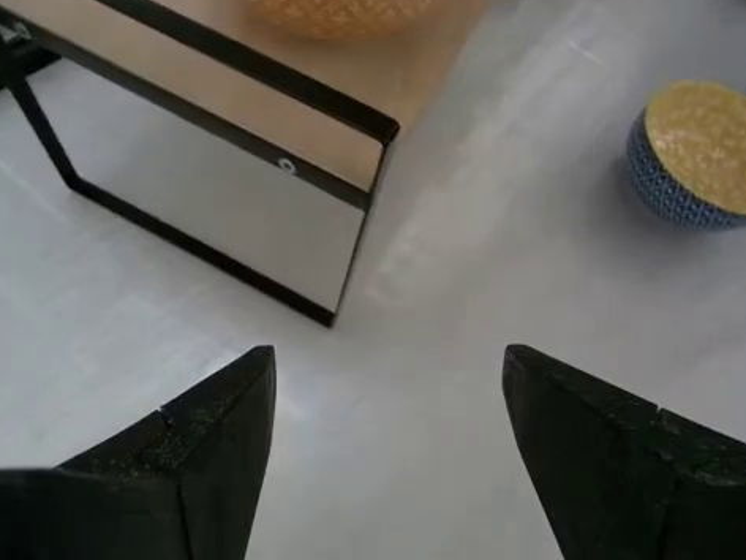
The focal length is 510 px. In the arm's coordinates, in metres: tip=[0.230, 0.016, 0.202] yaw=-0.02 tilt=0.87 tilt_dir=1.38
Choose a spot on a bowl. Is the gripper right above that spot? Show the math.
Bowl: at (713, 154)
Spot straight below the gripper: (291, 488)
Error right in the picture ~ 0.295 m
Error up in the picture ~ 0.230 m
Picture right, in the arm's axes = (cos(yaw), sin(yaw)) = (cos(-0.02), sin(-0.02)) = (1.000, -0.020)
Picture up, in the arm's axes = (-sin(yaw), cos(yaw)) = (0.020, 1.000)
Move = error right * picture right + error up * picture up = 0.295 * (1.000, -0.020) + 0.230 * (0.020, 1.000) = (0.300, 0.224) m
Target = tip + move = (0.230, 0.016) + (0.300, 0.224) = (0.530, 0.240) m
Distance to move = sqrt(0.300**2 + 0.224**2) = 0.374 m
Lined up (within 0.02 m)? 0.374 >= 0.02, so no
